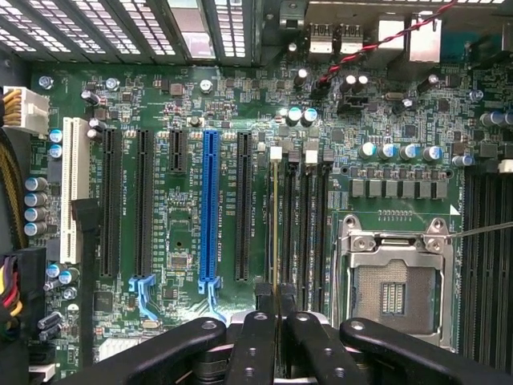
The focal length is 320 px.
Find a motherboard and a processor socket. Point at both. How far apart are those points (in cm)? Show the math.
Motherboard: pixel (234, 180), depth ≈ 19.7 cm
Processor socket: pixel (397, 272), depth ≈ 19.6 cm
Offset across the image ≈ 11.7 cm
Depth offset = 19.7 - 19.6 = 0.1 cm
Total distance = √(offset across the image² + depth offset²) = √(11.7² + 0.1²) = 11.7 cm
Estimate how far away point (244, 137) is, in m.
0.191
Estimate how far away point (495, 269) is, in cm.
19.7
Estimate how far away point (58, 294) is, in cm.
19.8
